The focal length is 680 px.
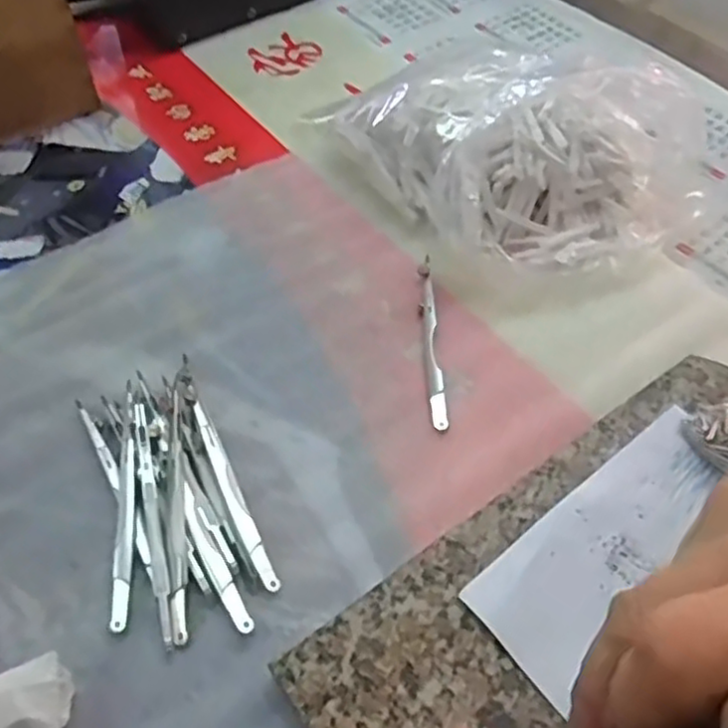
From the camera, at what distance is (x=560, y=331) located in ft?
1.148

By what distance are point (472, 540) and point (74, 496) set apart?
0.173m

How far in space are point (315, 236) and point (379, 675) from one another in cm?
24.3

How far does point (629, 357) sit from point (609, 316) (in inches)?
1.05

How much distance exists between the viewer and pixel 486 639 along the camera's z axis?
236 millimetres

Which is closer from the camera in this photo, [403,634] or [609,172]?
[403,634]

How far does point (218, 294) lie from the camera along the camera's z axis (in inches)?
14.22

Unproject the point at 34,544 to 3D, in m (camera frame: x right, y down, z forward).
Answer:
(-0.139, 0.076, 0.287)

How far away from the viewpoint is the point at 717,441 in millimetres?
267

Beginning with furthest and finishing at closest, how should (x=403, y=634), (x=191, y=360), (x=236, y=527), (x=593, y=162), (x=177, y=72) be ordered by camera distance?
(x=177, y=72)
(x=593, y=162)
(x=191, y=360)
(x=236, y=527)
(x=403, y=634)

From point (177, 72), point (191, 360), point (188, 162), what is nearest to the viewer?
point (191, 360)

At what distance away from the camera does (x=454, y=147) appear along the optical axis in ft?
1.093

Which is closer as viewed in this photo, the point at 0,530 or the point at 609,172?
the point at 0,530

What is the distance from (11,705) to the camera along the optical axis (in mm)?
227

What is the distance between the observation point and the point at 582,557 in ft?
0.821

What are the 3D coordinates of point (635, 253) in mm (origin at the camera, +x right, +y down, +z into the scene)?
(147, -60, 372)

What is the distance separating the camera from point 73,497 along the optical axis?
29.8cm

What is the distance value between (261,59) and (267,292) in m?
0.230

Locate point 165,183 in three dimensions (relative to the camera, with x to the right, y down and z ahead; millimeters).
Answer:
(-122, -111, 419)

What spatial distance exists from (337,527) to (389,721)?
0.086 m

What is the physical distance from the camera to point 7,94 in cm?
42.9

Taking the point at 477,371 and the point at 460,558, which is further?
the point at 477,371

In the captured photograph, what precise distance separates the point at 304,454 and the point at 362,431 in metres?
0.029
